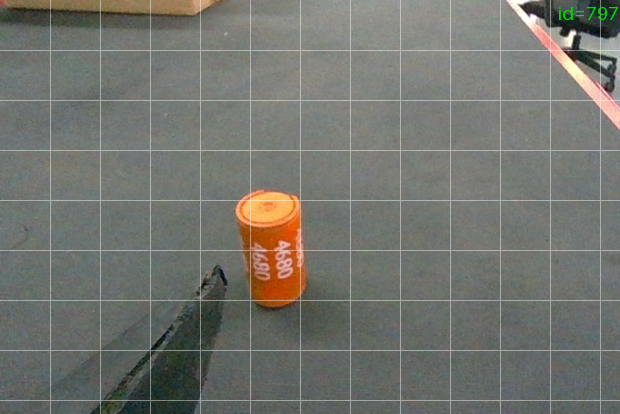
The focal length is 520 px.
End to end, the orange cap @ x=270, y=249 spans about 9.1 centimetres.
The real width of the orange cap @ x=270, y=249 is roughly 4.2 centimetres.
